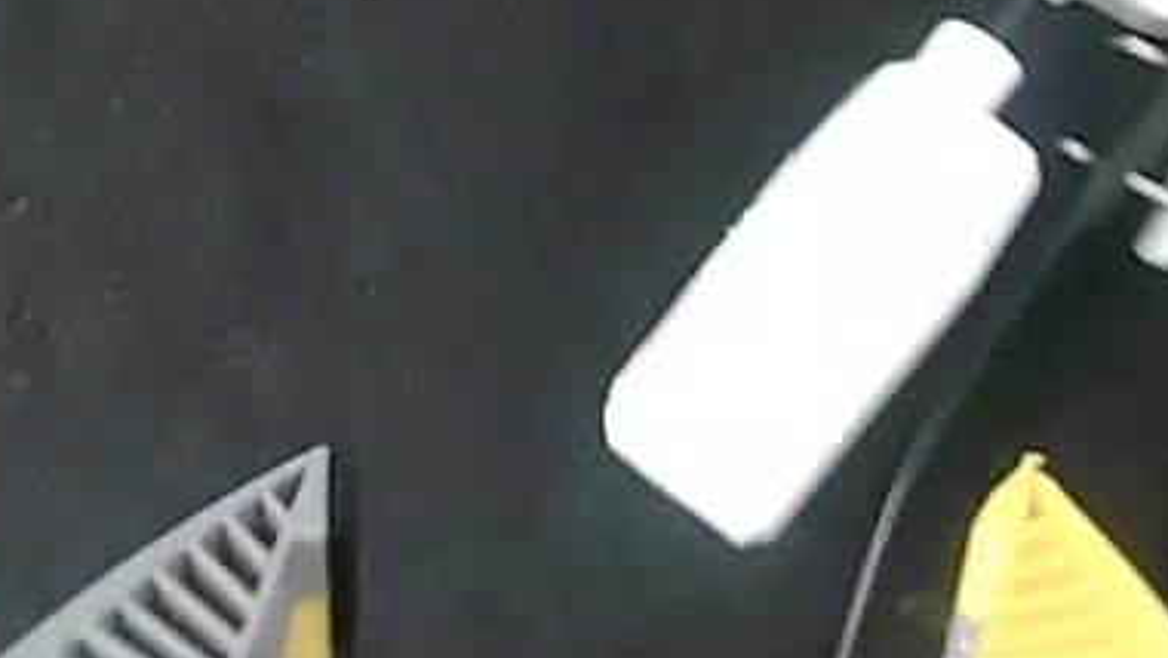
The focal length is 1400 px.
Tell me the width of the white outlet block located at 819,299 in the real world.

For the white outlet block located at 819,299, the width is 2.1cm.

